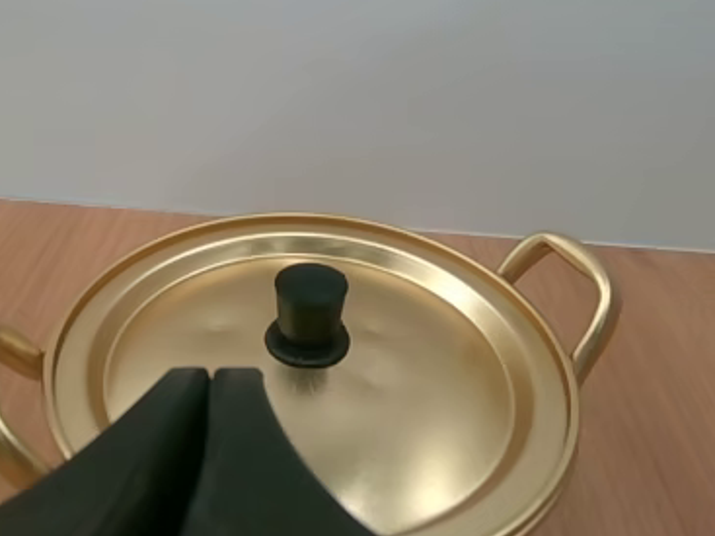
### How far away does point <318, 172> sit from the point where this was shot? Answer in centimetres. No need to be exact. Write numbers in words.
forty-three centimetres

### depth of point <663, 519> relative to point <285, 384>, how much more
Answer in centimetres. No need to be exact. Write numbers in words.
nine centimetres

### Which one is closer to the lens, point <447, 474> or point <462, 359>, in this image?
point <447, 474>

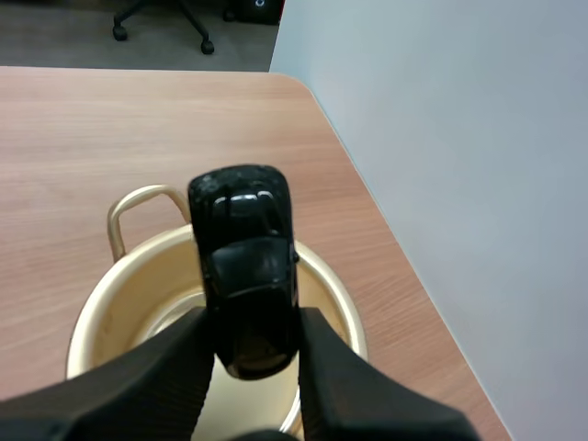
### How far away does the pot near <111, 313> sit from the point where this was shot? Answer in centimetres. No need to be exact. Write numbers in words.
twenty-one centimetres

### depth of point <254, 64> relative to the glossy black toy car near <245, 266>, how much more
Answer in centimetres. No need to be exact. Write numbers in words.
one hundred seventy-seven centimetres

### Which one is closer to the lens, point <85, 218> or point <146, 337>, in this image?
point <146, 337>

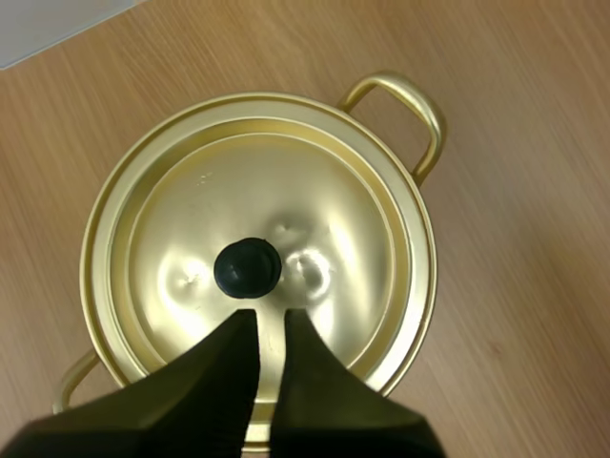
### How far away does point <558, 140> sit from the point where this was shot? Answer in centimetres. No need to be exact. Write numbers in words.
twenty-five centimetres

### depth of point <582, 370> relative to the gold lid near <286, 181>, how much more
Answer in centimetres. No need to be exact. Write numbers in words.
six centimetres

